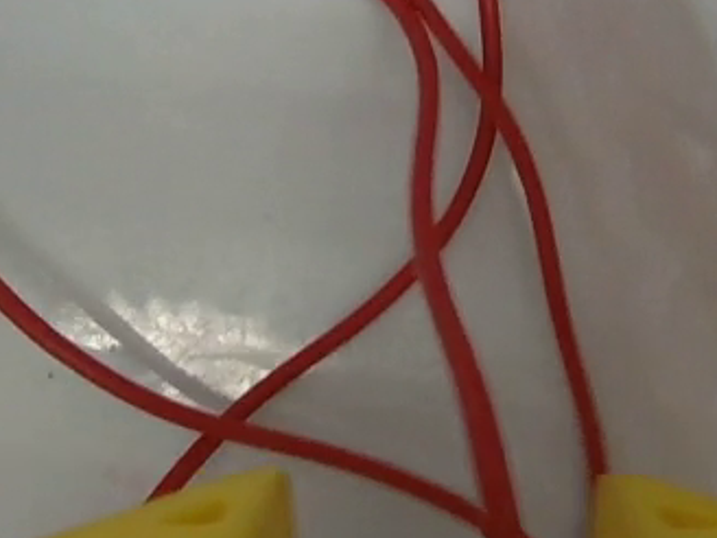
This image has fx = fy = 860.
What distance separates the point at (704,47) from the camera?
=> 3.1 inches.
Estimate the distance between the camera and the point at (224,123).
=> 5.7 inches.
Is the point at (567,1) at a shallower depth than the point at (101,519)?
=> Yes.
